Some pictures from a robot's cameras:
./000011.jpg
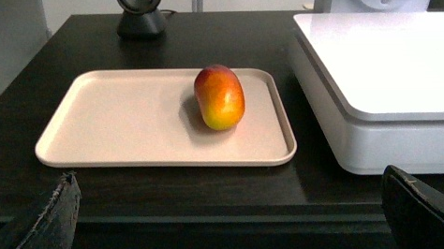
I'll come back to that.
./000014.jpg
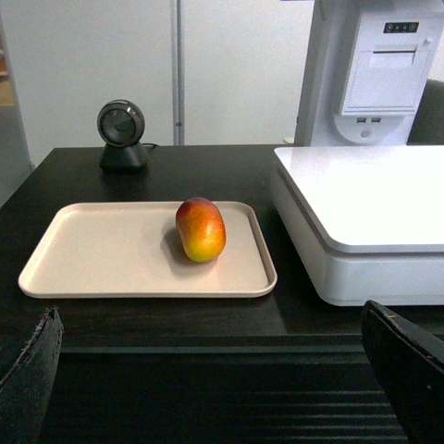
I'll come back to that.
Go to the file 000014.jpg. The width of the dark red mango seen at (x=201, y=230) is 5.7 cm.
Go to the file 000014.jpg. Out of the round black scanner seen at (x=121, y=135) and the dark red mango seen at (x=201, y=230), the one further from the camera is the round black scanner.
